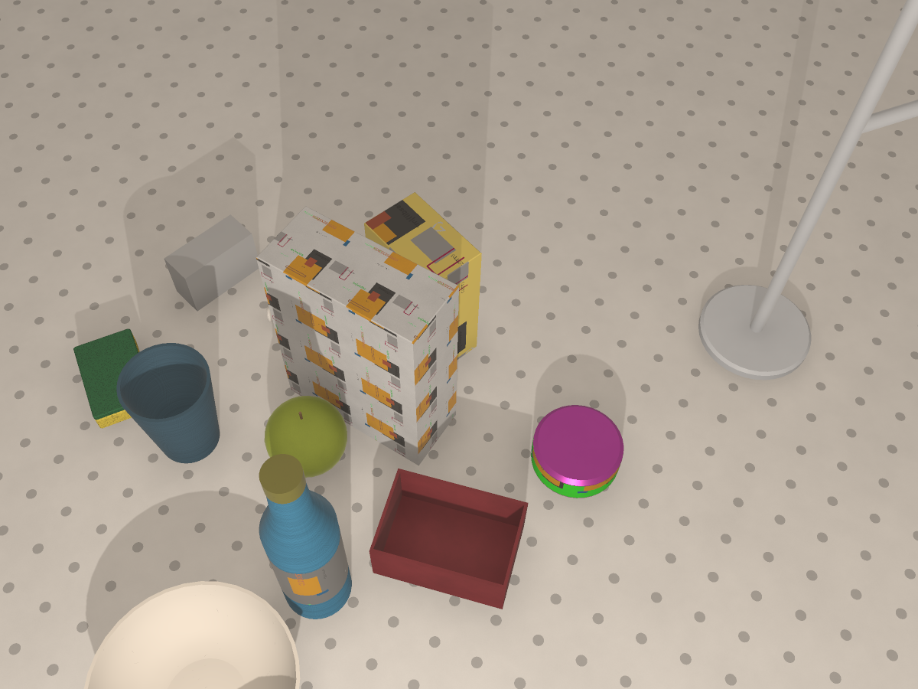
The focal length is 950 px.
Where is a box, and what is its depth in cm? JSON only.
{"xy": [364, 331], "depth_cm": 76.1}
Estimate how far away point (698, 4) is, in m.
1.29
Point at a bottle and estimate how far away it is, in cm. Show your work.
Position in the image: (303, 540)
Edge pixels: (262, 545), (338, 526)
Span in the image = √((338 - 262)² + (545 - 526)²) = 78 px
True span ≈ 5.8 cm
Distance from the camera = focal length · true span / span in the image = 950 · 5.8 / 78 = 70.6 cm
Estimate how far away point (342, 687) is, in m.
0.80
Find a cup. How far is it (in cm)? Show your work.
Position in the image: (168, 394)
Edge pixels: (137, 353), (217, 442)
Span in the image = √((217 - 137)² + (442 - 353)²) = 120 px
True span ≈ 11.4 cm
Distance from the camera = focal length · true span / span in the image = 950 · 11.4 / 120 = 90.2 cm
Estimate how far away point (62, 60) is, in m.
1.21
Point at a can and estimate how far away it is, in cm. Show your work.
Position in the image: (577, 451)
Edge pixels: (564, 495), (589, 407)
Span in the image = √((589 - 564)² + (495 - 407)²) = 91 px
True span ≈ 8.8 cm
Distance from the camera = focal length · true span / span in the image = 950 · 8.8 / 91 = 91.9 cm
